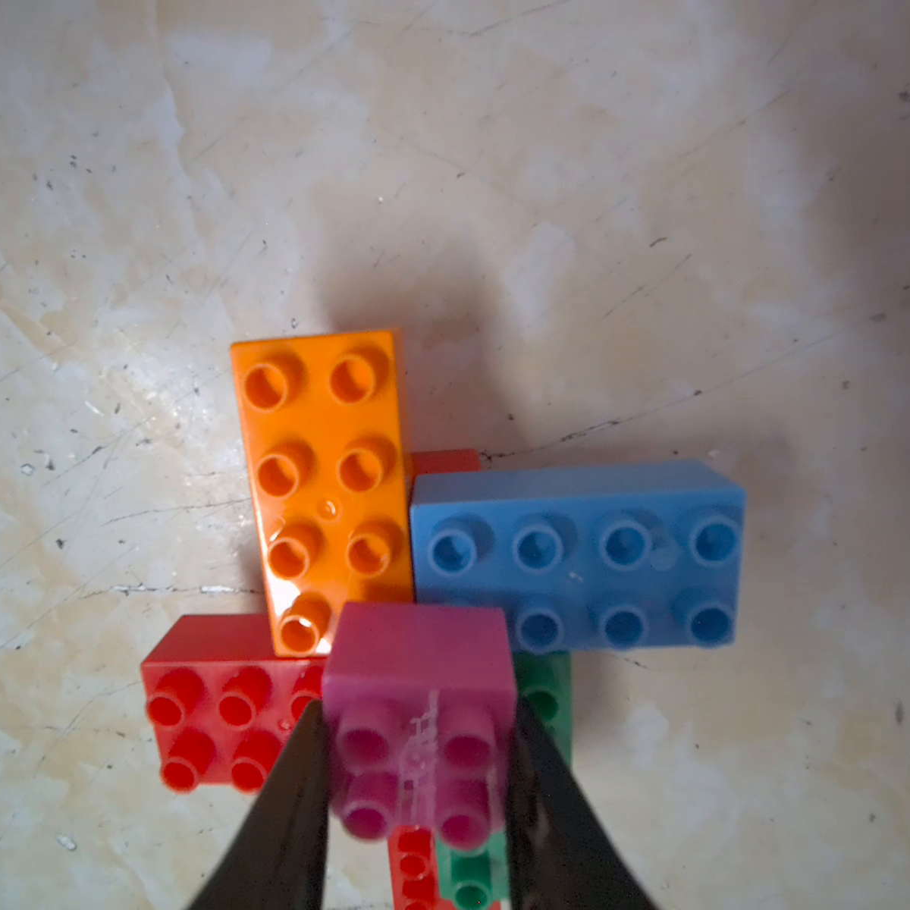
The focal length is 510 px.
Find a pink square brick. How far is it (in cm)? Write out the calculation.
Pixel: (417, 677)
Edge pixels: (326, 721), (511, 731)
Size in pixels = sqrt((511 - 326)**2 + (731 - 721)**2) = 185 px
Actual size ~ 3.0 cm
Depth = focal length * actual size / size in pixels = 510 * 3.0 / 185 = 8.3 cm
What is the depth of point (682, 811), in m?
0.159
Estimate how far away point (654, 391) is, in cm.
13.0
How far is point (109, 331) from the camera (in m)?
0.139
